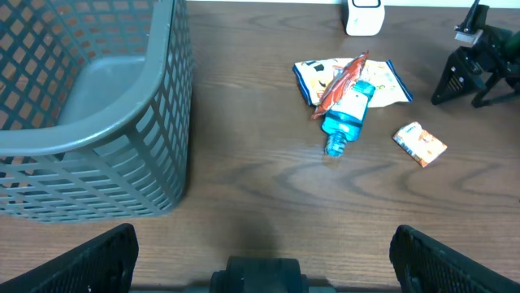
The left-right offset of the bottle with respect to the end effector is 14.4 cm to the right.
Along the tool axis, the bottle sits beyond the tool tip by 37.0 cm.
